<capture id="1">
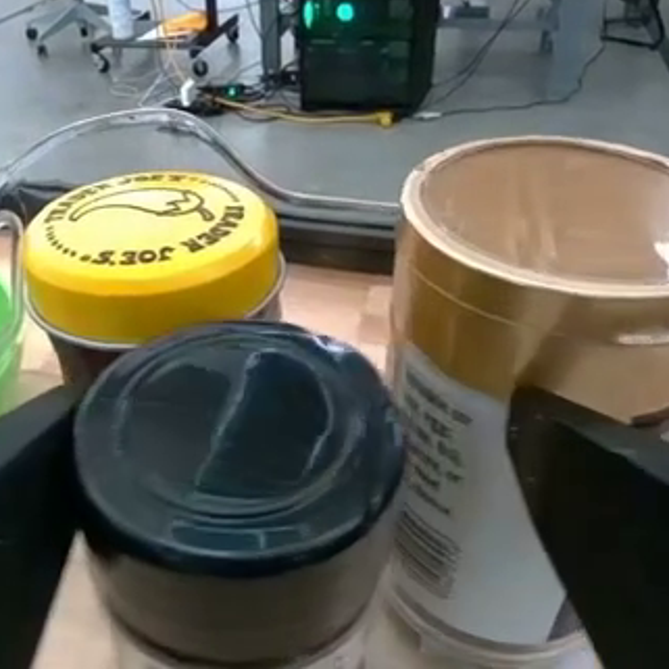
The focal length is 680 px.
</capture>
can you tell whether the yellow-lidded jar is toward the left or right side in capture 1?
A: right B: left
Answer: B: left
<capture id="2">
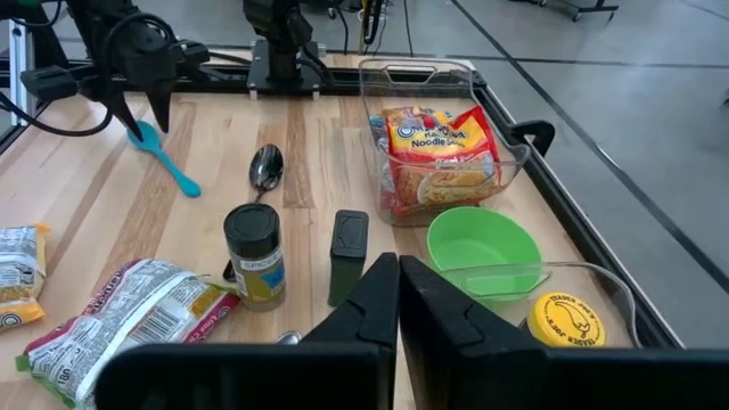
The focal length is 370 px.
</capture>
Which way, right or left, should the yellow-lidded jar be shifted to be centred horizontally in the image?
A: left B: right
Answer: A: left
